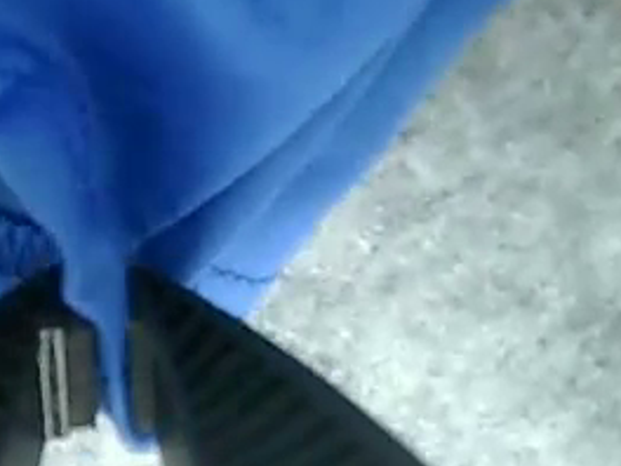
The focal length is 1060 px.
> depth from camera for the surface at (521,107)
Report lengths in m.
0.162
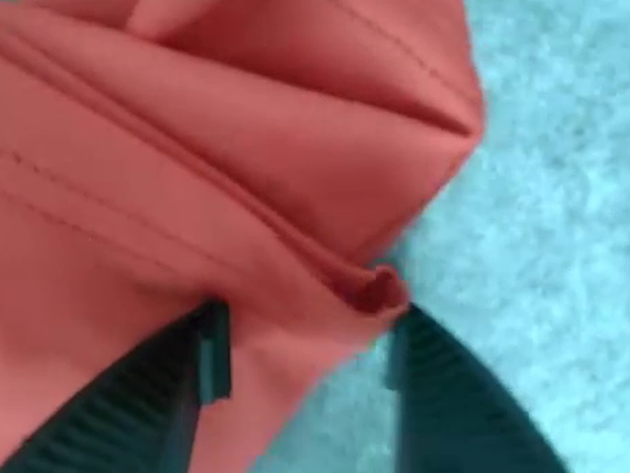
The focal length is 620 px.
> depth from camera for the surface at (125,95)
Report lengths in m.
0.096
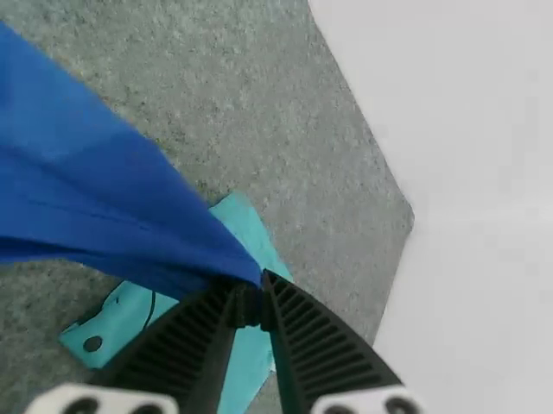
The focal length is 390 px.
> depth from camera for the surface at (359,121)
Report lengths in m.
0.530
